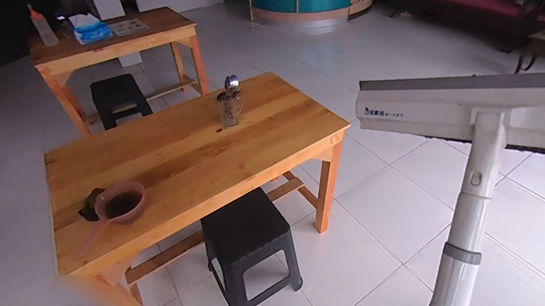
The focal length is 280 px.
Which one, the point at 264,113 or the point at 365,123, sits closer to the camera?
the point at 365,123

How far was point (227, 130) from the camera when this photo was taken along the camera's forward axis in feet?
3.470

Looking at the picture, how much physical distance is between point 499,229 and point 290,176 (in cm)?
121.7

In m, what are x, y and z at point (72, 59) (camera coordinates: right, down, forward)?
(-1.153, -0.541, 1.609)

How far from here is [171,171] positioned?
2.995ft

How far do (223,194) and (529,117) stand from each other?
2.417ft

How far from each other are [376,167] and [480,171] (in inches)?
67.83

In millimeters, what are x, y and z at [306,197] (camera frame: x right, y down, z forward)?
(190, 250, 1581)

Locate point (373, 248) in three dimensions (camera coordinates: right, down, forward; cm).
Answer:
(50.5, 47.5, 139.0)

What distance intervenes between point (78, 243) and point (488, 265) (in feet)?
5.760

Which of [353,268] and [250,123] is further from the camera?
[353,268]

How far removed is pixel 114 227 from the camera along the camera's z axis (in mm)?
742

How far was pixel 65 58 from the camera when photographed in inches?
62.15

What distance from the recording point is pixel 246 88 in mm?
1239

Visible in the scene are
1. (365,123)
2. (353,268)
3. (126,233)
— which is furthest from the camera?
(353,268)

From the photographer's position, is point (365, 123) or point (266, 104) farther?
point (266, 104)

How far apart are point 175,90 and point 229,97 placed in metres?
1.615

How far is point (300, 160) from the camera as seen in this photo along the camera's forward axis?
100.1cm

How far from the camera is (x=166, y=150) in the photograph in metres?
0.991

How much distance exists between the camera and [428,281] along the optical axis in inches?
54.35

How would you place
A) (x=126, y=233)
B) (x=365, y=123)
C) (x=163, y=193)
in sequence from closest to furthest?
1. (x=365, y=123)
2. (x=126, y=233)
3. (x=163, y=193)

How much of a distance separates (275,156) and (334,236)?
2.528 feet

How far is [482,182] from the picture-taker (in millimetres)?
250
